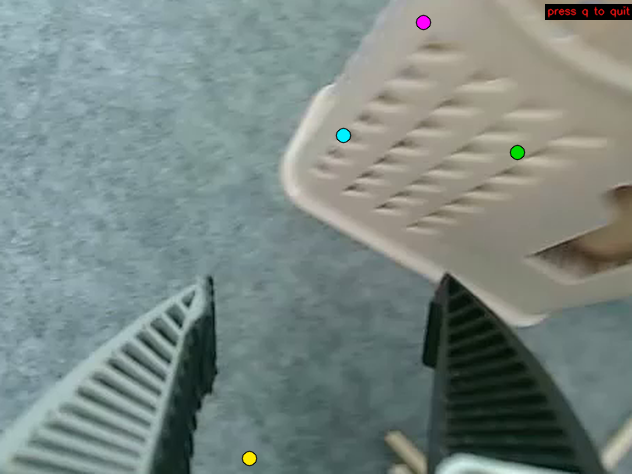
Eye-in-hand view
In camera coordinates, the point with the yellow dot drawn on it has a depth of 238 mm.
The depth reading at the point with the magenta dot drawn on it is 157 mm.
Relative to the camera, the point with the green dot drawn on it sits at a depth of 185 mm.
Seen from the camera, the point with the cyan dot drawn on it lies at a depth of 219 mm.
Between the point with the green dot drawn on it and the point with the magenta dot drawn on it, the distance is 51 mm.
